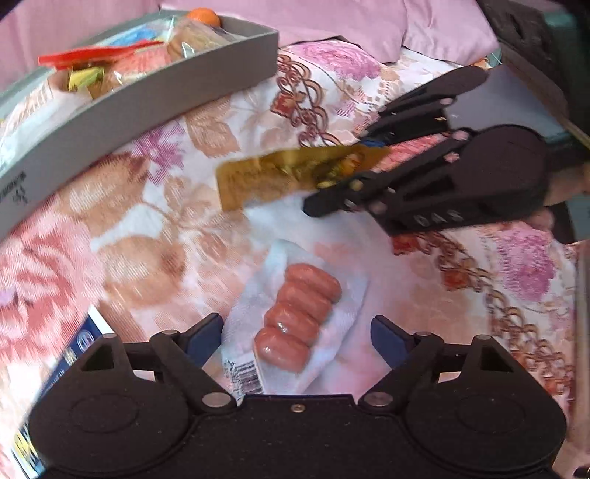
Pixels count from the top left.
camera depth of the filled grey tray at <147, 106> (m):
0.11
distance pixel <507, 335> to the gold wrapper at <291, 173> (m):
0.20
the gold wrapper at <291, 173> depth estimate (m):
0.15
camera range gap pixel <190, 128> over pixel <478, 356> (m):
0.08
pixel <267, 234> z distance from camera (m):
0.18
